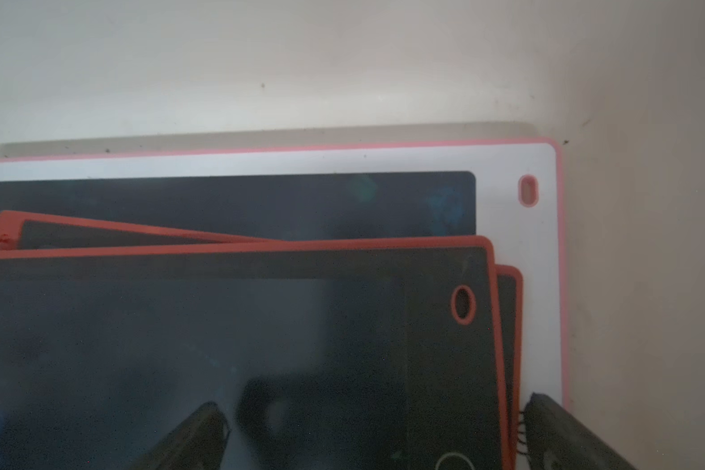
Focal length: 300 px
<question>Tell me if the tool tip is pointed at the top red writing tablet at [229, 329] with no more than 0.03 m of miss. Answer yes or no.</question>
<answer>No</answer>
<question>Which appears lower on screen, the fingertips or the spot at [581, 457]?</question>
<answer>The spot at [581, 457]</answer>
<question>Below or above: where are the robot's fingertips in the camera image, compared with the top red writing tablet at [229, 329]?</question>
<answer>Below</answer>
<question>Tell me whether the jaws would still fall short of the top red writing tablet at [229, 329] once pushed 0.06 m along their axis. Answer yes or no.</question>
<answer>No</answer>
